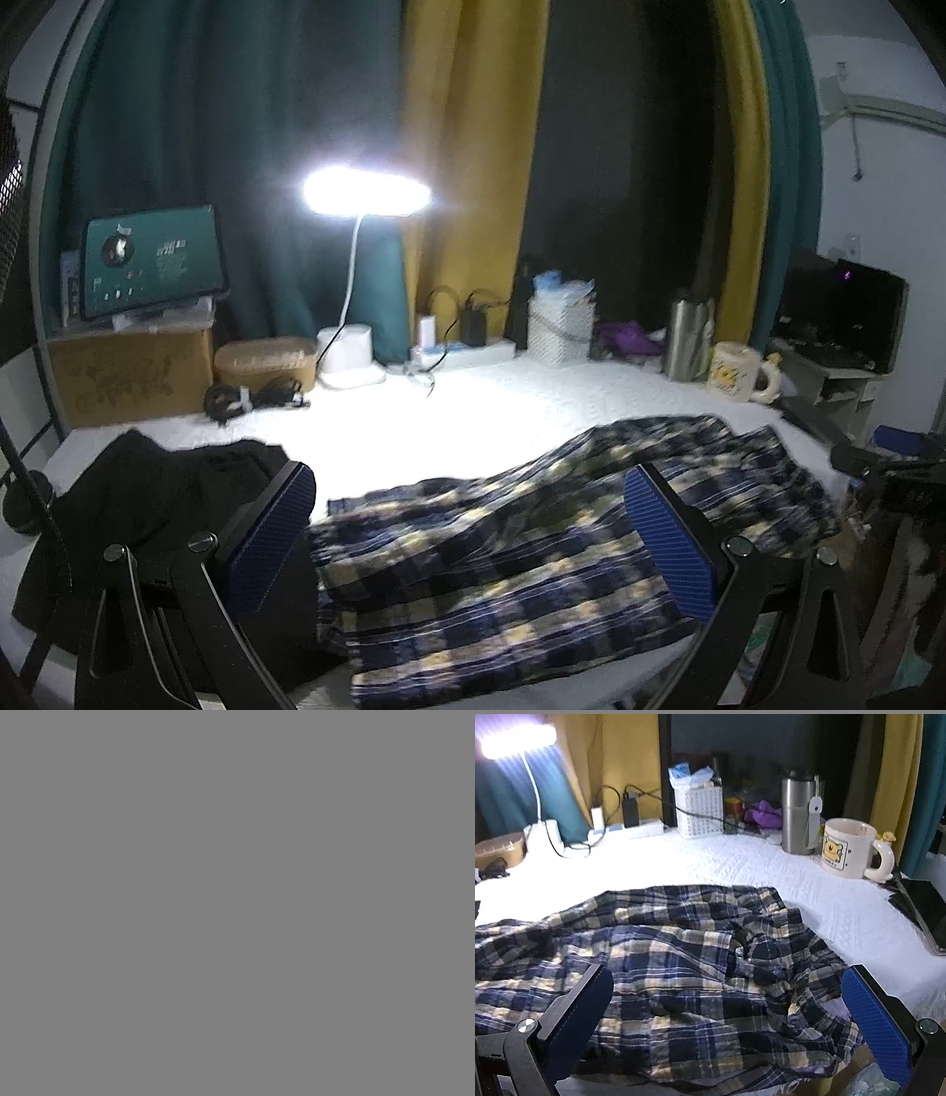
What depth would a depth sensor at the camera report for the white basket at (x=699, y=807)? Around 57.5 centimetres.
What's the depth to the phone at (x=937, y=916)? Around 29.8 centimetres.
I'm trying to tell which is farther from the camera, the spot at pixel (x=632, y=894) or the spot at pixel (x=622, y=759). The spot at pixel (x=622, y=759).
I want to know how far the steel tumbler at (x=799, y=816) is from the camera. Around 46.9 centimetres.
